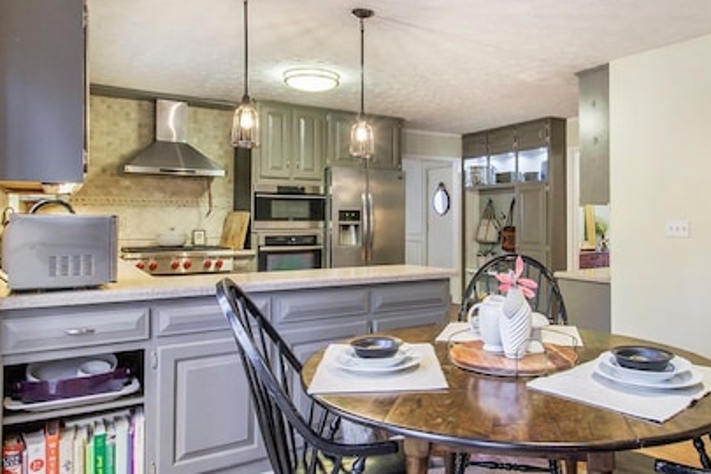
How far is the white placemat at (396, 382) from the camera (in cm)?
141.8
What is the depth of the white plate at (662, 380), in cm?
135.1
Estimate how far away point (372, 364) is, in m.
1.473
